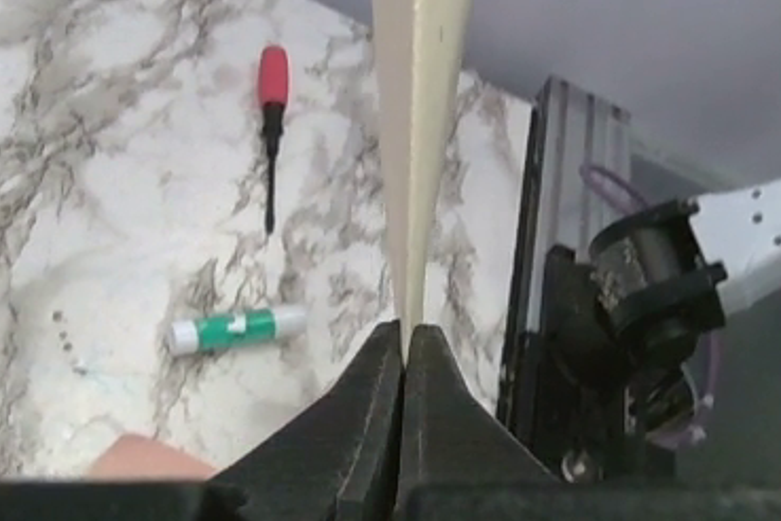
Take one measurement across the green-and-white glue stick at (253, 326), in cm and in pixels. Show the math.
True size ~ 8.3 cm
Edge pixels: (169, 339), (305, 319)
Size in pixels = sqrt((305 - 169)**2 + (339 - 319)**2) = 137 px
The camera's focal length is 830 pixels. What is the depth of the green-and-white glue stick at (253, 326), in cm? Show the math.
Distance = focal length * true size / size in pixels = 830 * 8.3 / 137 = 50.3 cm
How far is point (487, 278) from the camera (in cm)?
62.6
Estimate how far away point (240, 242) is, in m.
0.55
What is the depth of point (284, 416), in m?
0.49
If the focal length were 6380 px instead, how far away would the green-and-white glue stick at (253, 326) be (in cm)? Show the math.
Distance = focal length * true size / size in pixels = 6380 * 8.3 / 137 = 386.5 cm
